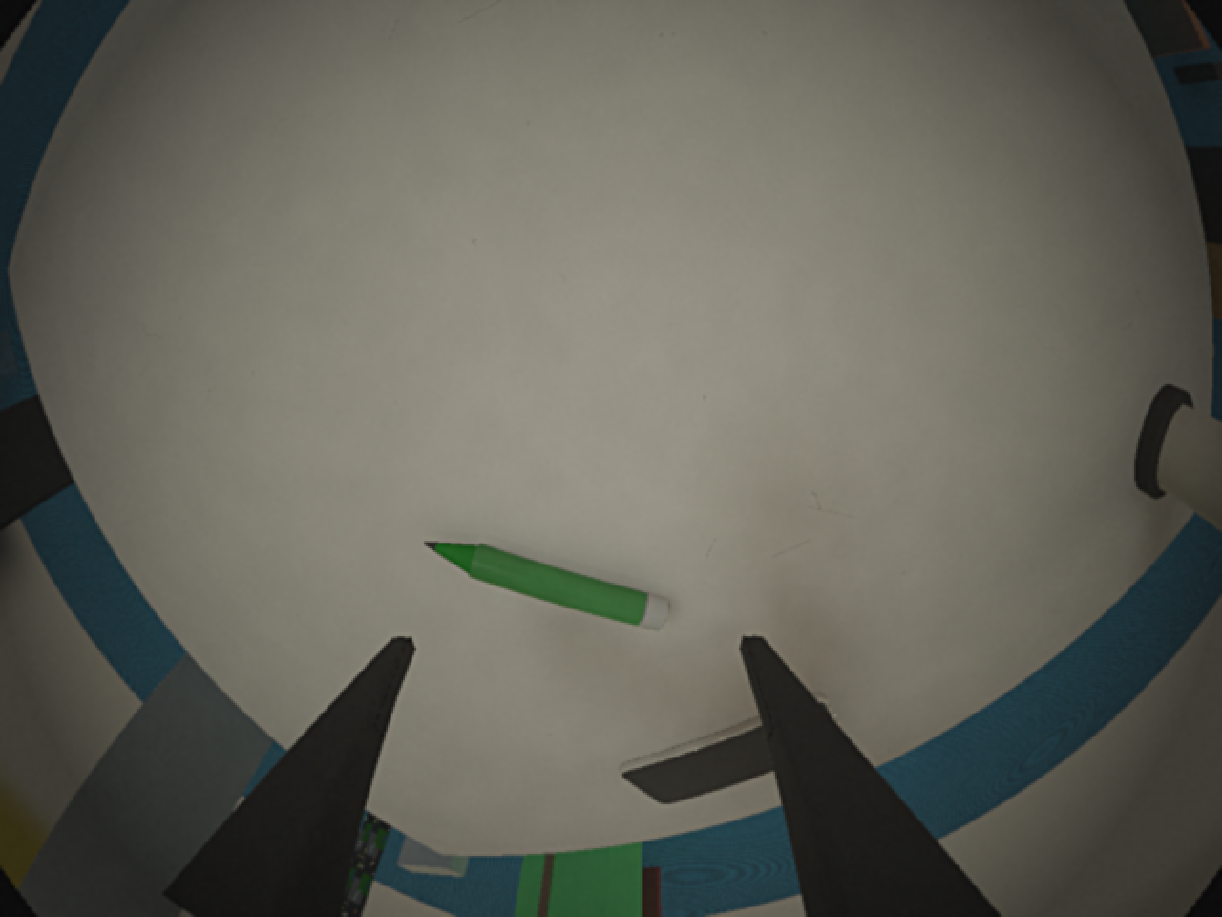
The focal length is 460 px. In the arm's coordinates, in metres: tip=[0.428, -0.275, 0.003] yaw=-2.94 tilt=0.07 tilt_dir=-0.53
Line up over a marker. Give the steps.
Marker: pixel (556, 585)
Where the gripper would land: (593, 509)
Gap right in the picture ≈ -0.016 m
Gap up in the picture ≈ -0.030 m
Picture right, in the arm's axes = (cos(yaw), sin(yaw)) = (cos(-2.94), sin(-2.94)) = (-0.980, -0.200)
Picture up, in the arm's axes = (-sin(yaw), cos(yaw)) = (0.200, -0.980)
Move = gap right × picture right + gap up × picture up = -0.016 × (-0.980, -0.200) + (-0.030) × (0.200, -0.980) = (0.010, 0.033) m
Target = tip + move = (0.428, -0.275) + (0.010, 0.033) = (0.438, -0.242) m
Length of the move = √(0.010² + 0.033²) = 0.034 m
Lined up to begin with (within 0.02 m)? 0.034 ≥ 0.02, so no
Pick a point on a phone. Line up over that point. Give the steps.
Phone: pixel (705, 763)
Where the gripper would land: (593, 509)
Gap right in the picture ≈ 0.072 m
Gap up in the picture ≈ -0.199 m
Picture right, in the arm's axes = (cos(yaw), sin(yaw)) = (cos(-2.94), sin(-2.94)) = (-0.980, -0.200)
Picture up, in the arm's axes = (-sin(yaw), cos(yaw)) = (0.200, -0.980)
Move = gap right × picture right + gap up × picture up = 0.072 × (-0.980, -0.200) + (-0.199) × (0.200, -0.980) = (-0.110, 0.181) m
Target = tip + move = (0.428, -0.275) + (-0.110, 0.181) = (0.318, -0.094) m
Length of the move = √((-0.110)² + 0.181²) = 0.212 m
Lined up to begin with (within 0.02 m)? 0.212 ≥ 0.02, so no
